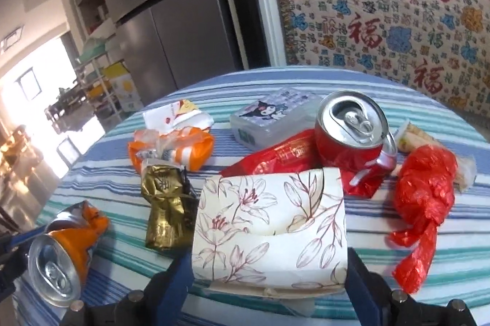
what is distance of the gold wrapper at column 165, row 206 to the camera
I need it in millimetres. 143 millimetres
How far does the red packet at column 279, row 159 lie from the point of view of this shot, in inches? 6.5 inches
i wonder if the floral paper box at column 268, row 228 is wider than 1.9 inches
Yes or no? yes
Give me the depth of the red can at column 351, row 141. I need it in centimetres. 13.6 centimetres
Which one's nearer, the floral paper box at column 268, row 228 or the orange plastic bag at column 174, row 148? the floral paper box
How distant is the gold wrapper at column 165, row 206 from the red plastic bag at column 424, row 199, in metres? 0.172 metres
